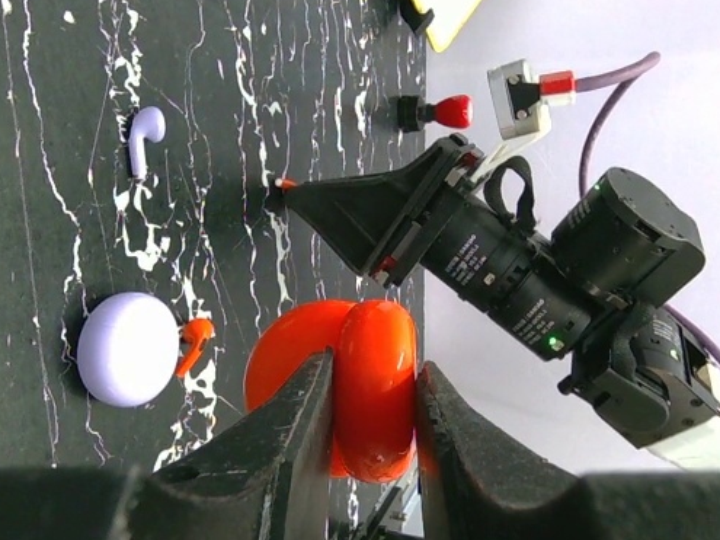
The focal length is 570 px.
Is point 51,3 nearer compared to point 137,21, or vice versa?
point 51,3

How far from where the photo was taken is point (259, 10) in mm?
361

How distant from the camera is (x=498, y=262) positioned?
1.121 ft

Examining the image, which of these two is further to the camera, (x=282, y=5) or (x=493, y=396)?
(x=493, y=396)

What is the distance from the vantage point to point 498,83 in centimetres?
32.6

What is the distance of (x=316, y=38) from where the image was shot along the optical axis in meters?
0.436

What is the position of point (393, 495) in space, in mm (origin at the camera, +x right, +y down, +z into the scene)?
(40, 270, 669)

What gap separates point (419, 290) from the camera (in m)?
0.759

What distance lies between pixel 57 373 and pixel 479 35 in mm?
686

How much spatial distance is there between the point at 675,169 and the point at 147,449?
2.195 ft

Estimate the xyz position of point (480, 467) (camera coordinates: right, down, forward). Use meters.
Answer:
(0.017, 0.027, 0.077)

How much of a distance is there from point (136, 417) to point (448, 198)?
20.2 cm

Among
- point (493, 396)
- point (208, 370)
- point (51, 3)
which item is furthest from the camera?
point (493, 396)

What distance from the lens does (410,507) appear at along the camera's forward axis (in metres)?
0.738

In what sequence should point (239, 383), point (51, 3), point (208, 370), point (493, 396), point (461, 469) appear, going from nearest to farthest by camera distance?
point (461, 469)
point (51, 3)
point (208, 370)
point (239, 383)
point (493, 396)

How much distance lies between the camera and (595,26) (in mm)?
700

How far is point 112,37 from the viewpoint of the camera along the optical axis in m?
0.250

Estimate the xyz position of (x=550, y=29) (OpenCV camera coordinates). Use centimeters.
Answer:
(24.0, -30.2, 72.0)

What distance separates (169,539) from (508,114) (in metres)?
0.318

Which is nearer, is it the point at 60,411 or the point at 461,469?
the point at 461,469

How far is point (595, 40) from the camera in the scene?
0.702 meters

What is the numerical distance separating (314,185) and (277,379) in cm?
23.5

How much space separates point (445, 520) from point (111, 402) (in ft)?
0.652
